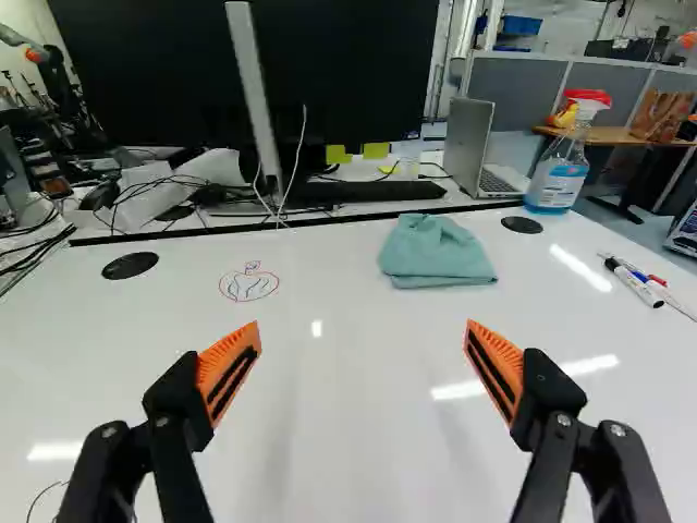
The z-distance from the camera to the surface at 611,135 is 1913 millimetres.
Measured from the camera, the surface at 101,56 is 464 millimetres away.
The depth of the surface at 525,291 is 424 millimetres.
Between the surface at 230,465 and the surface at 357,301, the nearer to the camera turns out to be the surface at 230,465.
In this image, the depth of the surface at 618,149 is roughly 2411 millimetres.
